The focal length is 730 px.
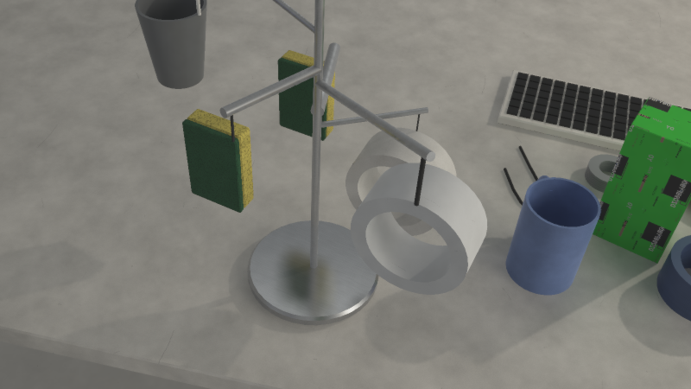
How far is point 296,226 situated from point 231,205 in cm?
21.8

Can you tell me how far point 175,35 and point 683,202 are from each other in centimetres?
57.7

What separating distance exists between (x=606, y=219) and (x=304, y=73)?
456 millimetres

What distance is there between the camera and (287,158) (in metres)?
1.005

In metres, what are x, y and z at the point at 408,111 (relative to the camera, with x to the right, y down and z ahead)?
(0.061, -0.081, 0.715)

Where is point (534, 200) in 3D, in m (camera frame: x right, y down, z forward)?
(0.217, 0.006, 0.847)

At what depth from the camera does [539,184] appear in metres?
0.831

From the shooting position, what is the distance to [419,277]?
24.83 inches

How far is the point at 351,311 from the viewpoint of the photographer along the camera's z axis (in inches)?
31.76

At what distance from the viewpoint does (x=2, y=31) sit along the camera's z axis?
3.947 feet

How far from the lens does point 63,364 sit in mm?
1636

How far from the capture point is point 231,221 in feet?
2.996

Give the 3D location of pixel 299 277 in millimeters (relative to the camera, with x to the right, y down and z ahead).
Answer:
(-53, 94, 836)

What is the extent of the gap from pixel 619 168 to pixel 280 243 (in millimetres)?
403

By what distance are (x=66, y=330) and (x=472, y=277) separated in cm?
45.9

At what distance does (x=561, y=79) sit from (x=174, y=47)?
0.696 metres

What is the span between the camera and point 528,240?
814 millimetres

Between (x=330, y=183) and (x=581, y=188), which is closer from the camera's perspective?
(x=581, y=188)

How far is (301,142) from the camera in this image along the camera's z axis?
1.032 metres
